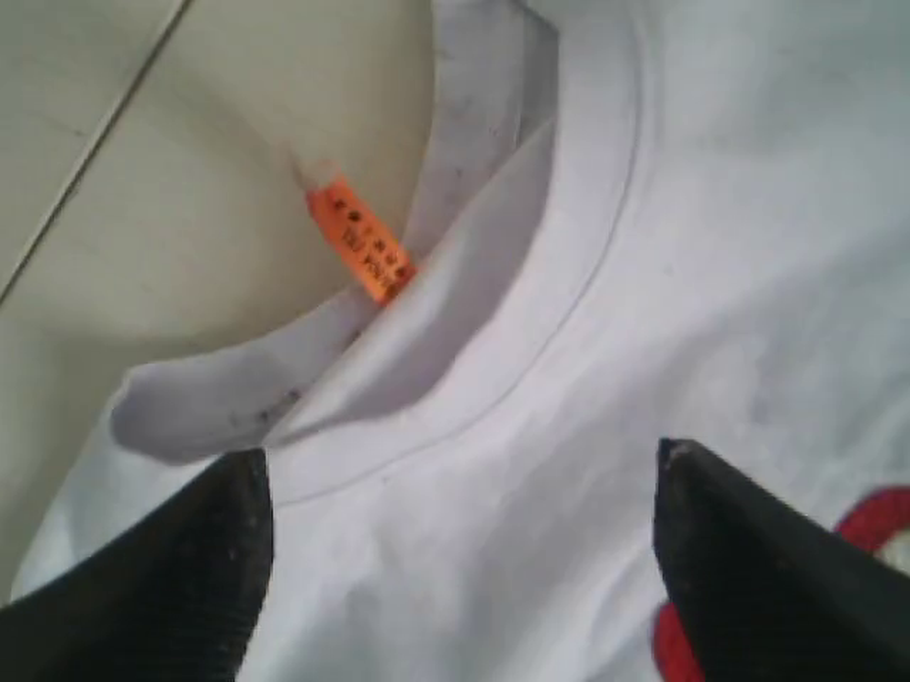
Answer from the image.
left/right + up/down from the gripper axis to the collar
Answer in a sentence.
Move the gripper 0.04m right and 0.03m up.
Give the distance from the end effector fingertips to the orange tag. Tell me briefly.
Roughly 0.08m.
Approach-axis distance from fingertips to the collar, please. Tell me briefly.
0.08m ahead.
